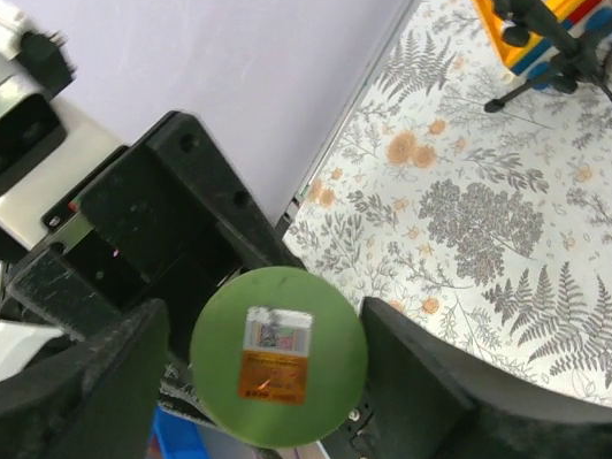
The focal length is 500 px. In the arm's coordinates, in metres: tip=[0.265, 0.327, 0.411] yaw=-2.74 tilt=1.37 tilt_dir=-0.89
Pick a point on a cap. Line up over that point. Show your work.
Cap: pixel (277, 352)
Going straight down, the gripper lands at: (263, 307)
Gap right in the picture: about 0.009 m
Gap up in the picture: about -0.015 m
Picture right, in the arm's axes = (cos(yaw), sin(yaw)) = (cos(-2.74), sin(-2.74)) = (-0.920, -0.391)
Picture up, in the arm's axes = (-sin(yaw), cos(yaw)) = (0.391, -0.920)
Move = gap right * picture right + gap up * picture up = 0.009 * (-0.920, -0.391) + (-0.015) * (0.391, -0.920) = (-0.014, 0.010) m
Goal = tip + move = (0.265, 0.327) + (-0.014, 0.010) = (0.251, 0.337) m
Distance to move = sqrt((-0.014)^2 + 0.010^2) = 0.017 m
Lined up to begin with (within 0.02 m)? 0.017 < 0.02, so yes
